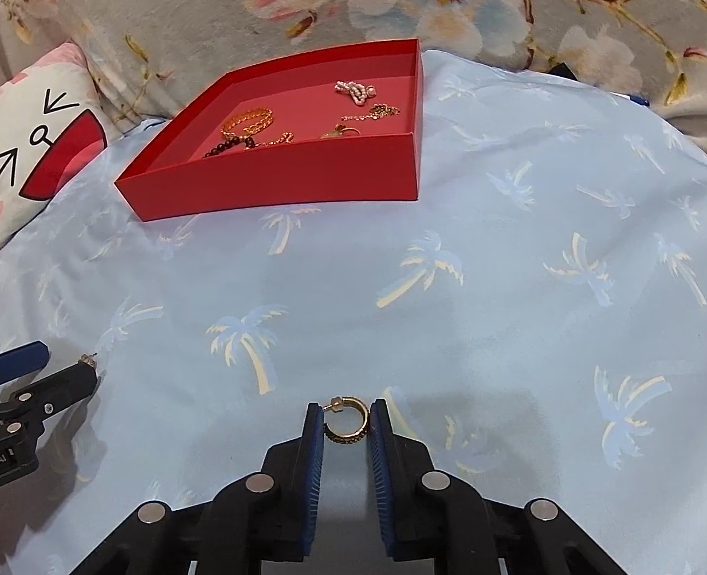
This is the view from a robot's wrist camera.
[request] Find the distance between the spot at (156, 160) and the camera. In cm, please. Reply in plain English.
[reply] From where the picture was taken, the spot at (156, 160) is about 28.6 cm away.
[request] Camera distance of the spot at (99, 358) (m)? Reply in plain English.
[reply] The spot at (99, 358) sits 0.165 m from the camera.
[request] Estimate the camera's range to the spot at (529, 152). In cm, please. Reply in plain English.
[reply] The spot at (529, 152) sits 24.1 cm from the camera.
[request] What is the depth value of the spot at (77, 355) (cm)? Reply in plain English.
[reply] Looking through the camera, the spot at (77, 355) is about 17.0 cm away.
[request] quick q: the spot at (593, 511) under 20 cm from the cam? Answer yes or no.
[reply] Yes.
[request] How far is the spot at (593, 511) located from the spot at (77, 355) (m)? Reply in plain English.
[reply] The distance of the spot at (593, 511) from the spot at (77, 355) is about 0.275 m.
